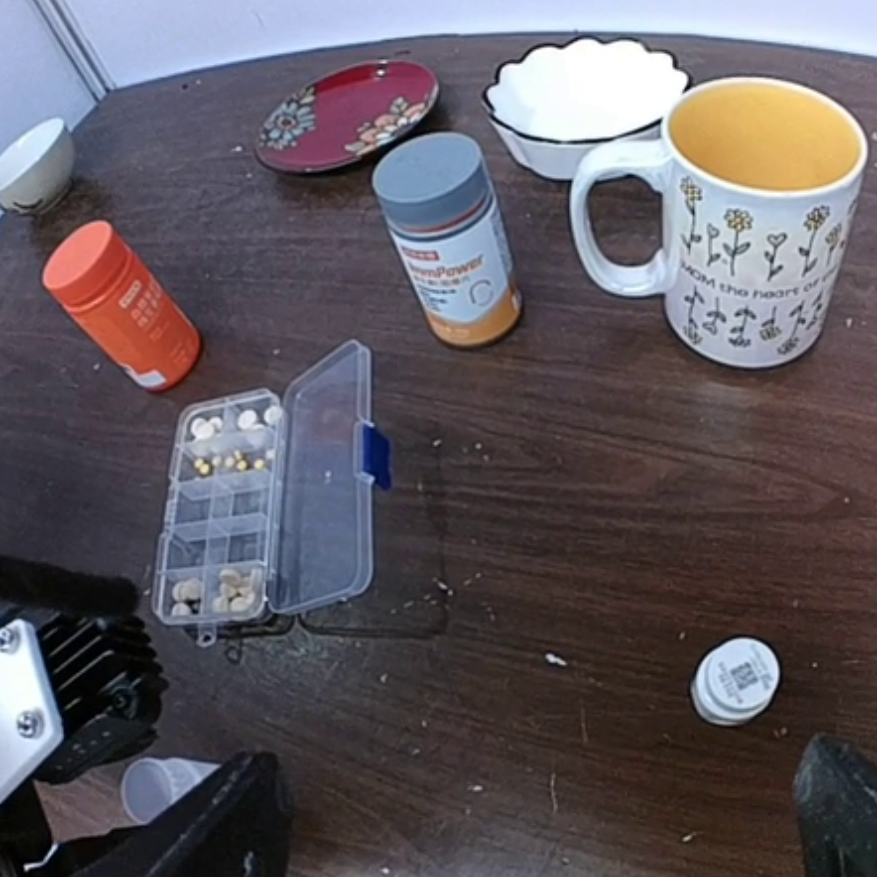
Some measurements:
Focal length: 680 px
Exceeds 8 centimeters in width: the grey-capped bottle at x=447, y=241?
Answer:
No.
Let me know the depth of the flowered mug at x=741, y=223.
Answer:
0.245 meters.
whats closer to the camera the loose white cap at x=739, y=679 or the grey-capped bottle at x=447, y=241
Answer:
The loose white cap.
